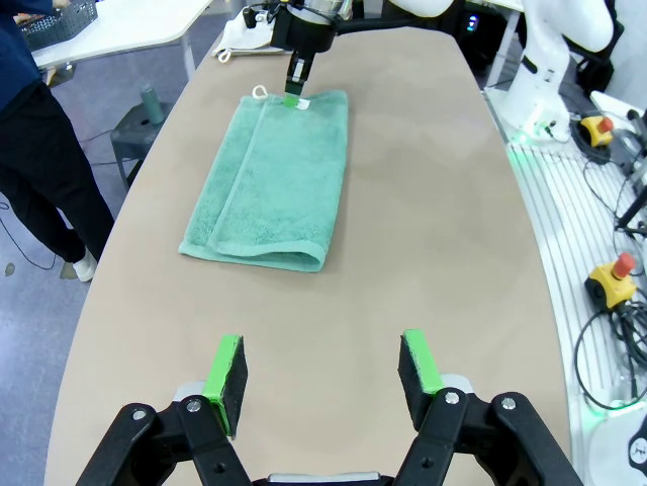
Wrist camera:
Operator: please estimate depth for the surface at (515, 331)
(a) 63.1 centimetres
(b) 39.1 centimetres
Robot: b
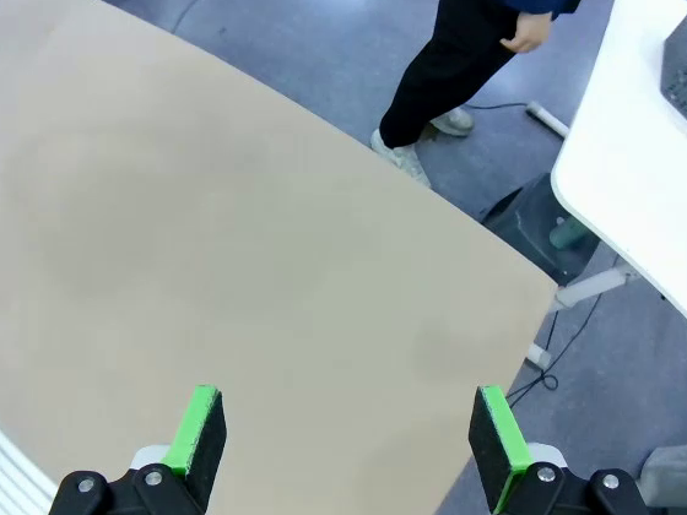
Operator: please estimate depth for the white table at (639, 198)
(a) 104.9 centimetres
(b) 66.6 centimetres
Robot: b
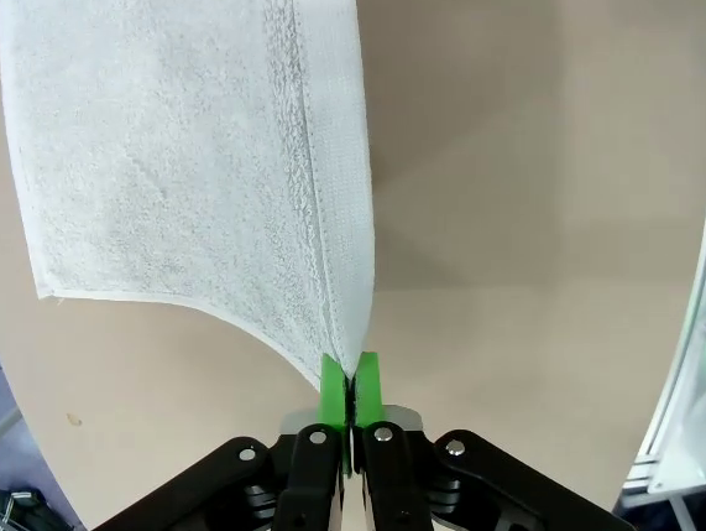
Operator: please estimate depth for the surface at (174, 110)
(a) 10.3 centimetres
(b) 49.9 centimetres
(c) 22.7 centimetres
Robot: c
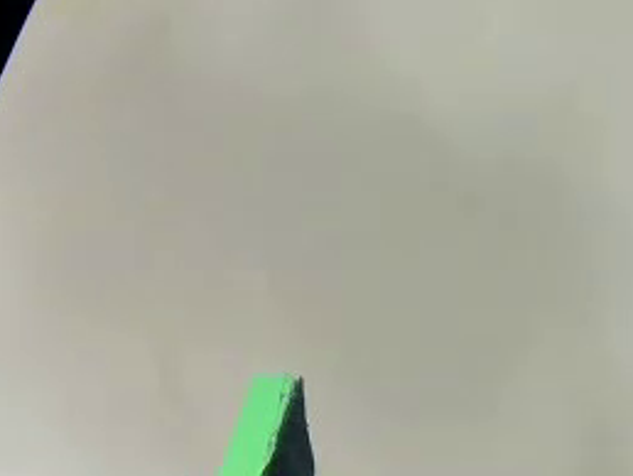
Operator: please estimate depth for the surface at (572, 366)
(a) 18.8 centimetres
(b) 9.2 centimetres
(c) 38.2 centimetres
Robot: c
